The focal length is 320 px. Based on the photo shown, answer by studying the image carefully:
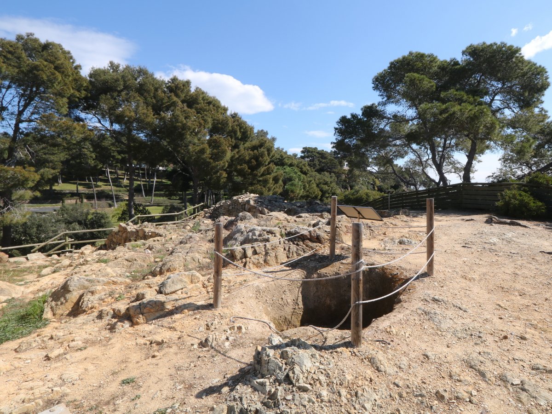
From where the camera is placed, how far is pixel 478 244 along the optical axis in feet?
26.7

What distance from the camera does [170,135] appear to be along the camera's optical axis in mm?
21297

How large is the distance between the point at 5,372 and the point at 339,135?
1787cm

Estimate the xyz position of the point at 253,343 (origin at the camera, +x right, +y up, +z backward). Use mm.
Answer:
(-303, -1858, -4402)

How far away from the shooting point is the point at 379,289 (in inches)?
257

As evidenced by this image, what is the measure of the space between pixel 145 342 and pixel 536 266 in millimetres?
7243

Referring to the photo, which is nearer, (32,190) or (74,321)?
(74,321)

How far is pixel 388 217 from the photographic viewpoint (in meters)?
12.8

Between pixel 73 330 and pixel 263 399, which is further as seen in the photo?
pixel 73 330

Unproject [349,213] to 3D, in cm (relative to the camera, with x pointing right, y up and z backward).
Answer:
(167, -15, -738)

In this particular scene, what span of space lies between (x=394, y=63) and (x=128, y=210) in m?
19.1

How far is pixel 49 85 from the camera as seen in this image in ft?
52.5

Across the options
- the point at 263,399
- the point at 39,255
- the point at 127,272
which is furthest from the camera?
the point at 39,255

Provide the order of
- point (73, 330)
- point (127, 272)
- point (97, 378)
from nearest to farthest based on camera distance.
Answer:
point (97, 378) < point (73, 330) < point (127, 272)

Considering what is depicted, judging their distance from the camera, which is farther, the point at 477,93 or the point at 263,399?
the point at 477,93

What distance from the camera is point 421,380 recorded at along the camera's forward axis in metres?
3.41

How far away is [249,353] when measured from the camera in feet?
13.5

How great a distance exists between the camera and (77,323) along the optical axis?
5.52 m

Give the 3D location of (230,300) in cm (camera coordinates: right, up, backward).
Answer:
(-79, -163, -565)

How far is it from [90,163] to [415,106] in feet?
90.7

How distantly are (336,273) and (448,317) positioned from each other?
2245 mm

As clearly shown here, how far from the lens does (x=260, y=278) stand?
21.6 ft

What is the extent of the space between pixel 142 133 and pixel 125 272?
15.8 metres
